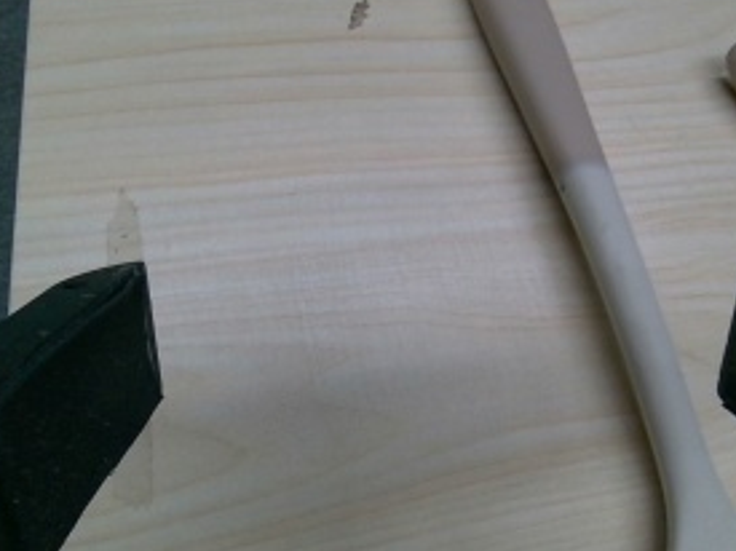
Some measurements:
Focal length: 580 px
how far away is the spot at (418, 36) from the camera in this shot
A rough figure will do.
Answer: around 21 centimeters
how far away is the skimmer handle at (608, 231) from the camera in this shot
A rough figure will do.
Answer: around 16 centimeters
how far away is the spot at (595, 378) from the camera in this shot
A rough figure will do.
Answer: around 16 centimeters
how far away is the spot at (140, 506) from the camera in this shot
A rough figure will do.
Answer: around 14 centimeters
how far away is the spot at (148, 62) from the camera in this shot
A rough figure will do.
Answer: around 20 centimeters
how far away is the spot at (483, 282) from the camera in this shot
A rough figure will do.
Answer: around 17 centimeters
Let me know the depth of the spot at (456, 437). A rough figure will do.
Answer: around 15 centimeters
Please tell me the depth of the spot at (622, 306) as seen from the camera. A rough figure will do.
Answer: around 15 centimeters
